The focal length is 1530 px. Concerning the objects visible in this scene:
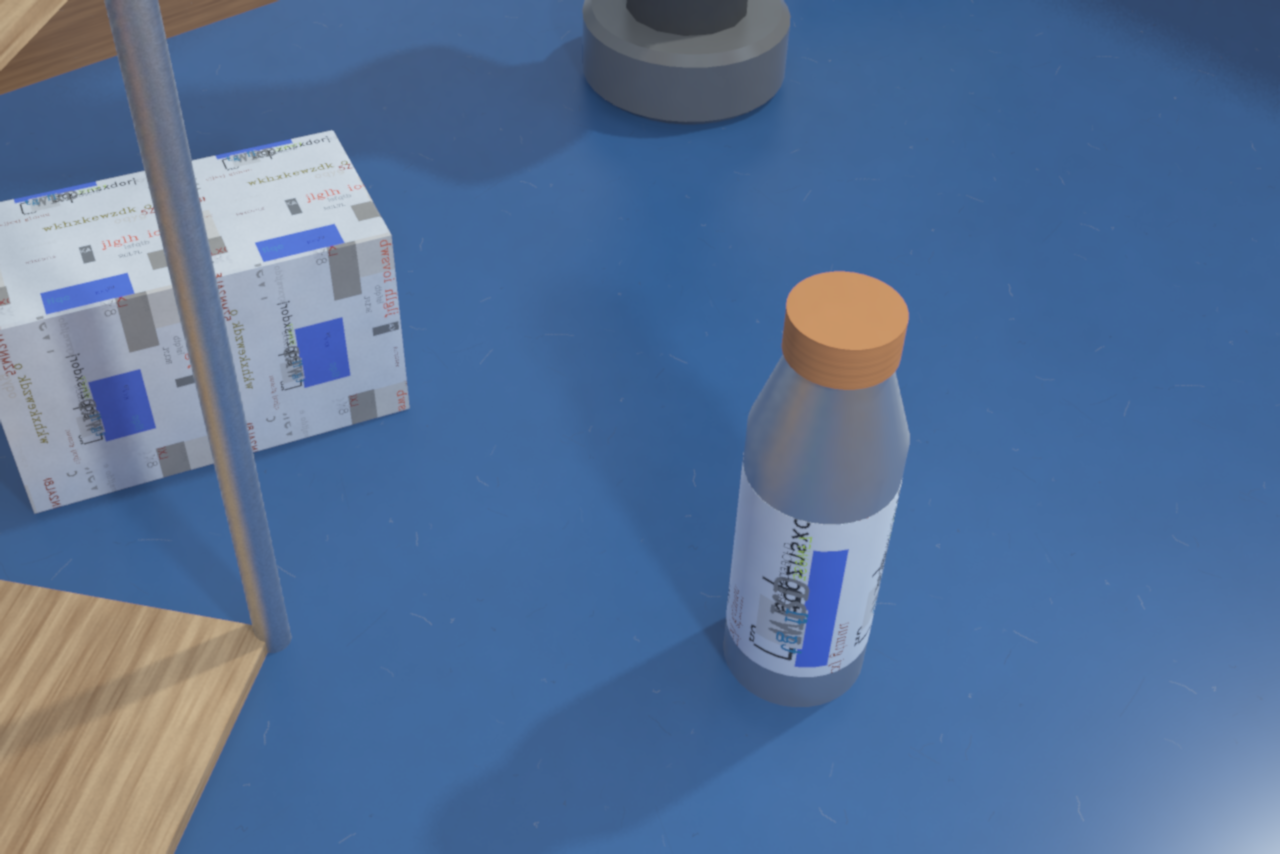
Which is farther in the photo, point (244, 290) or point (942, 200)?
point (942, 200)

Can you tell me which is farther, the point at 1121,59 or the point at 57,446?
the point at 1121,59

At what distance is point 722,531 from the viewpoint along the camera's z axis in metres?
0.50

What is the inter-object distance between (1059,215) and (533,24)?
0.27 meters

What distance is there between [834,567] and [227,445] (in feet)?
0.54

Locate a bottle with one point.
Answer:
(818, 493)

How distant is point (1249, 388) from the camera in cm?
56.2

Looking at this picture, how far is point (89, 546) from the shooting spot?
491 millimetres

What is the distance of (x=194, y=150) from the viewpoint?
652mm

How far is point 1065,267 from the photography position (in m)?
0.61

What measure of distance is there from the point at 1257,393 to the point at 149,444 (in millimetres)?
392

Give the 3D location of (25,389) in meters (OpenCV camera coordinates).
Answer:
(-0.188, -0.011, 0.467)

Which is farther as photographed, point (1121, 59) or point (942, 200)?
point (1121, 59)

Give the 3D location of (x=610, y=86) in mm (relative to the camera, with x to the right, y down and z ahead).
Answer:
(-13, -151, 675)

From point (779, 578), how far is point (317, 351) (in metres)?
0.18

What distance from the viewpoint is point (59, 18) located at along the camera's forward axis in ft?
6.67

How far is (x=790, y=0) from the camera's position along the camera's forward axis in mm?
760

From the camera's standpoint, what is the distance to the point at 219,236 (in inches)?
19.02
